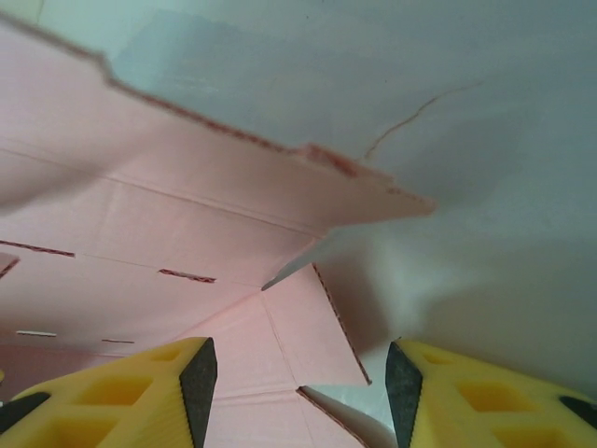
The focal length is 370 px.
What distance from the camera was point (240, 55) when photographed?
0.456ft

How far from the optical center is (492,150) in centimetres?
7.4

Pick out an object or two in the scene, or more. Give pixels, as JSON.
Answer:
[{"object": "raised panel", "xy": [187, 187]}]

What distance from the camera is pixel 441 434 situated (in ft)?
0.201

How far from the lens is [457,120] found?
0.257ft

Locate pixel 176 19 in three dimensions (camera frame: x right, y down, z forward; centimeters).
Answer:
(-5.8, -10.0, 17.7)

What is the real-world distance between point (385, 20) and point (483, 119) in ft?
0.118

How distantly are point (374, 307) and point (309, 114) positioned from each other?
0.061 metres

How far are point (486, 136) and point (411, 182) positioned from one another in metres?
0.020

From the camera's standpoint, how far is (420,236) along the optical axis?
0.089m

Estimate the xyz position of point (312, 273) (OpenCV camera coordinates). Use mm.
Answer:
(5, 14, 107)

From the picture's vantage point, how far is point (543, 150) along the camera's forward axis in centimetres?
6.7

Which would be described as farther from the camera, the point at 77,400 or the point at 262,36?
the point at 262,36

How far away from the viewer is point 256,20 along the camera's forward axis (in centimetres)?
12.8

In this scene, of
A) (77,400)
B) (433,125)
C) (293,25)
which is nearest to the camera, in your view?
(77,400)

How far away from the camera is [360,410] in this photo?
112 millimetres

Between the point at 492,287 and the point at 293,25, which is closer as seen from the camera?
the point at 492,287

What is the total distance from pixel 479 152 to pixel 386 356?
5.9 centimetres
